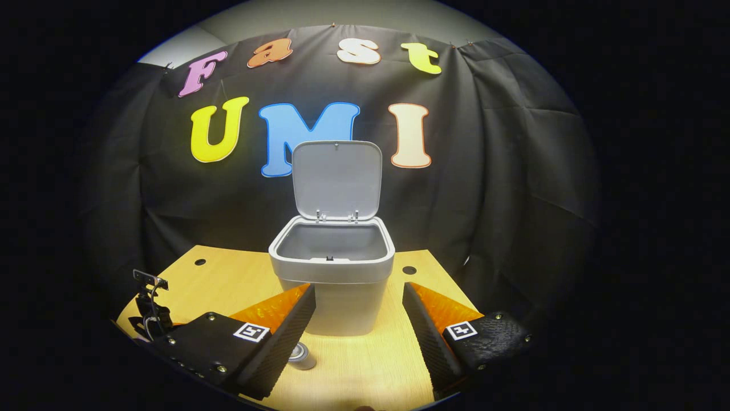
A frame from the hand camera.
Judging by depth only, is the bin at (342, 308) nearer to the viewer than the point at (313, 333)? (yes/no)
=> Yes.
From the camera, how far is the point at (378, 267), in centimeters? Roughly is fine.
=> Its depth is about 26 centimeters.
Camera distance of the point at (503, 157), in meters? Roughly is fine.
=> It's 0.61 meters away.
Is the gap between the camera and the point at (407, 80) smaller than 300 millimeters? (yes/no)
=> No.
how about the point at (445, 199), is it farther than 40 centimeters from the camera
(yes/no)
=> Yes.
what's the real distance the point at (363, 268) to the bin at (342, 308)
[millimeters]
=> About 118 millimeters apart.
